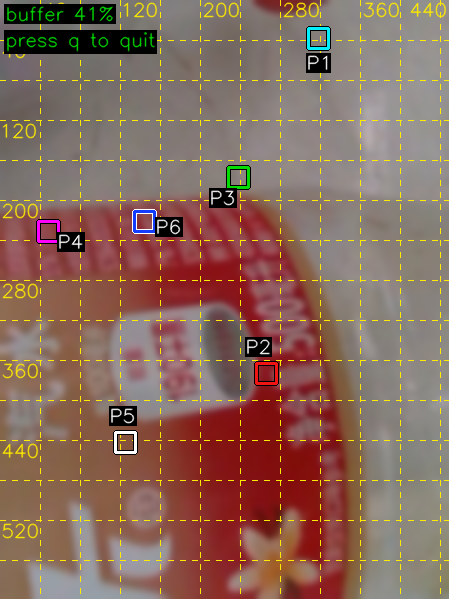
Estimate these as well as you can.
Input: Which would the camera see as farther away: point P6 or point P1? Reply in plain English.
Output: Probably point P1.
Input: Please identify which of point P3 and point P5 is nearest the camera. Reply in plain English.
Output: point P5
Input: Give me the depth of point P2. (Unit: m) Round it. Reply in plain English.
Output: That's 0.06 m.
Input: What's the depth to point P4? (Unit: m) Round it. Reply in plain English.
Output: I'd estimate 0.06 m.
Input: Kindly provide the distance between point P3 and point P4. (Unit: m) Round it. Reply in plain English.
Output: About 0.07 m, straight-line.
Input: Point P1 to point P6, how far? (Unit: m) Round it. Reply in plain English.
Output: The distance is about 0.10 m.
